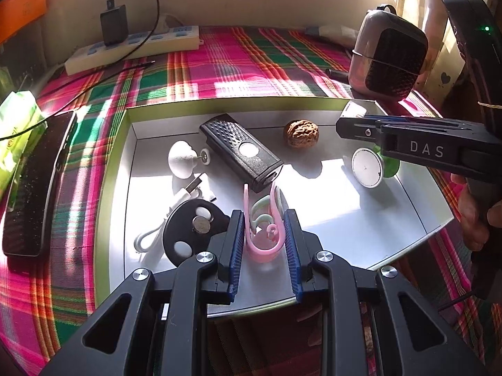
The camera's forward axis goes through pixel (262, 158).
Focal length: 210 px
camera frame is x forward, y right, z up. where is the pink clip, in centimeters?
[11.2, 0.4, -4.3]

Using a camera-centered coordinate system with x forward, y right, z up, where is the black remote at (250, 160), in centimeters?
[14.2, -0.8, 0.1]

